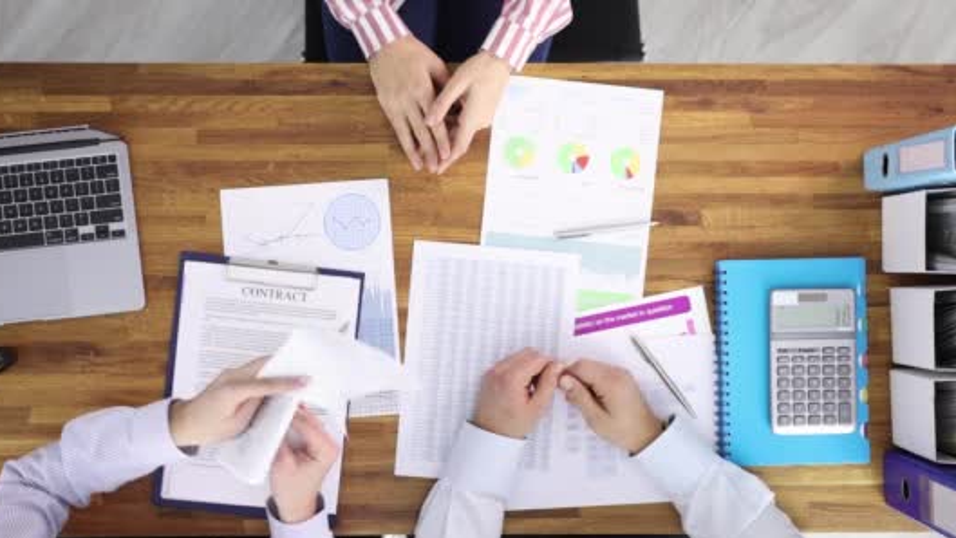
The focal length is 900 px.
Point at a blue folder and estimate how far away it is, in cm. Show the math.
Pixel: (756, 361)
Edge pixels: (776, 259), (781, 464)
Size in the image = sqrt((781 - 776)^2 + (464 - 259)^2) = 205 px
Real size ≈ 25.7 cm
Depth = focal length * real size / size in the image = 900 * 25.7 / 205 = 112.8 cm
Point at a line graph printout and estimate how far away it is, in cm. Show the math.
Pixel: (326, 244)
Edge pixels: (271, 186), (400, 358)
Size in the image = sqrt((400 - 271)^2 + (358 - 186)^2) = 215 px
Real size ≈ 26.8 cm
Depth = focal length * real size / size in the image = 900 * 26.8 / 215 = 112.2 cm
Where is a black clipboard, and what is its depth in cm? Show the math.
Pixel: (174, 360)
Edge pixels: (185, 508), (264, 262)
Size in the image = sqrt((264 - 185)^2 + (508 - 262)^2) = 258 px
Real size ≈ 32.2 cm
Depth = focal length * real size / size in the image = 900 * 32.2 / 258 = 112.3 cm
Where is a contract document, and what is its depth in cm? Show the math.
Pixel: (235, 340)
Edge pixels: (194, 508), (273, 269)
Size in the image = sqrt((273 - 194)^2 + (508 - 269)^2) = 252 px
Real size ≈ 31.4 cm
Depth = focal length * real size / size in the image = 900 * 31.4 / 252 = 112.1 cm
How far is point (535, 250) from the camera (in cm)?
113.8
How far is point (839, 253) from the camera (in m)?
1.146
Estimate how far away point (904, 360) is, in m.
1.106
